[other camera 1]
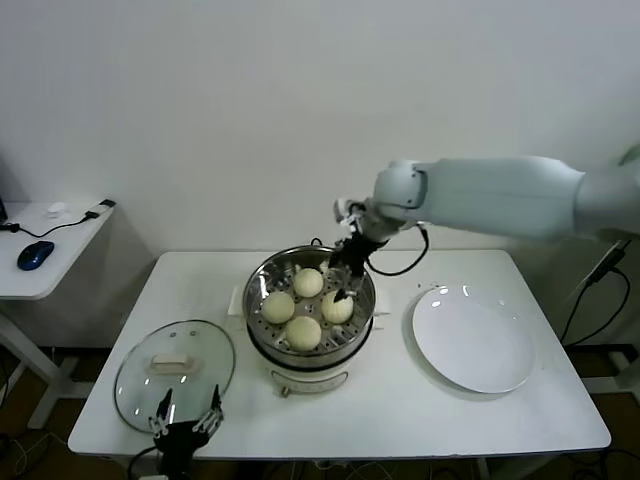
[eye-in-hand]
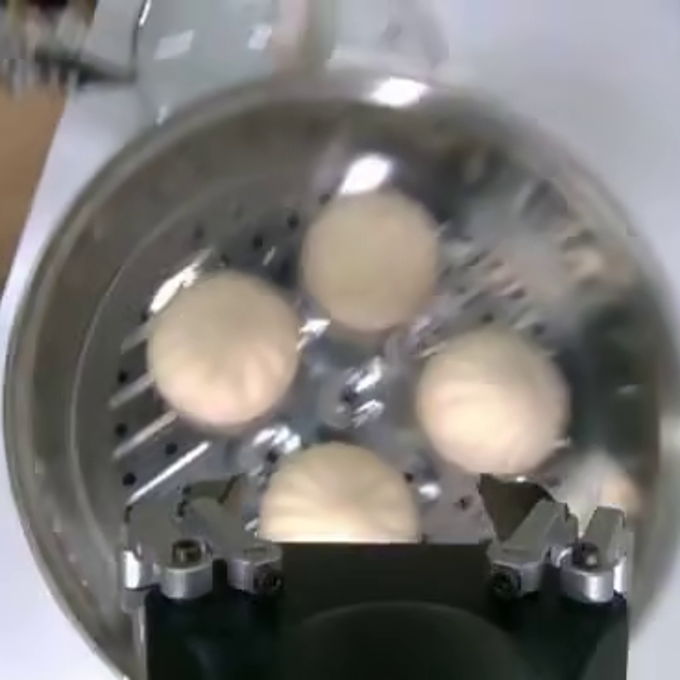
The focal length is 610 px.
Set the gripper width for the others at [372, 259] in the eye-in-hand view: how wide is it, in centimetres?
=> about 7.2 centimeters
